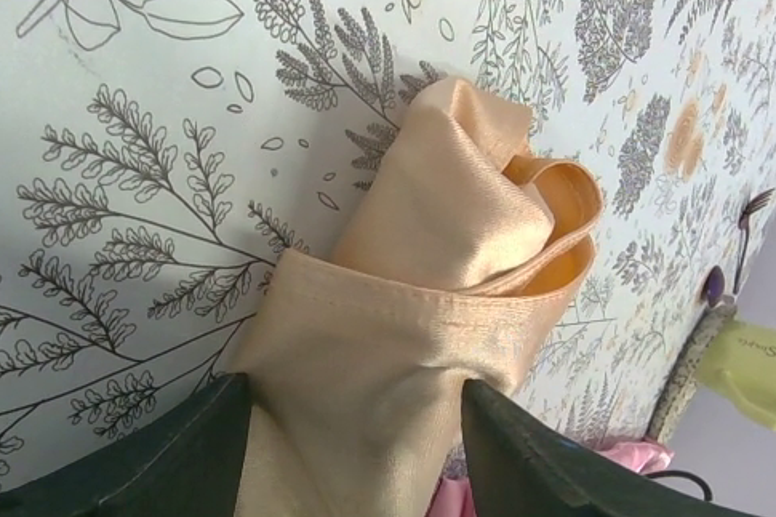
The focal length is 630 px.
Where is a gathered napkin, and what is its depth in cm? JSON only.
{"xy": [463, 253], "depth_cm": 14.2}
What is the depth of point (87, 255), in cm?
11.2
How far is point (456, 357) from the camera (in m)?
0.147
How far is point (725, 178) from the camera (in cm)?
47.2
